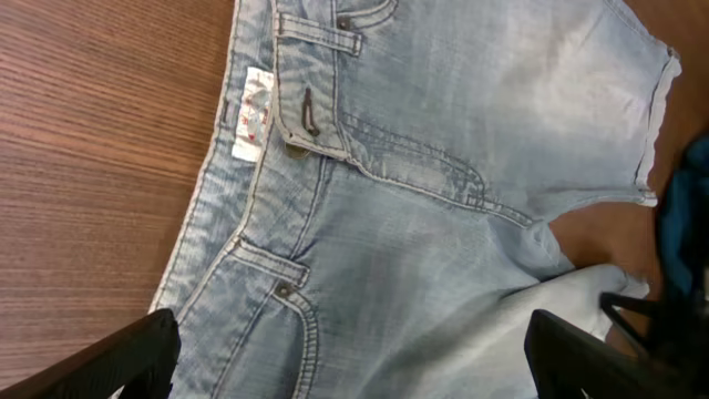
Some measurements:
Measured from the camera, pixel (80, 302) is 17.6 cm away.
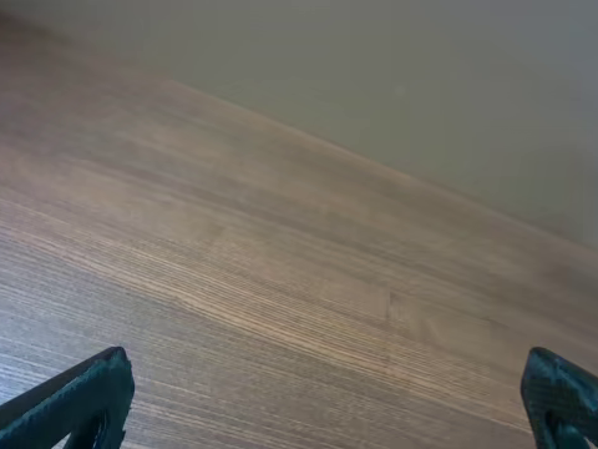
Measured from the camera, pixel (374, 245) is 42.6 cm away.
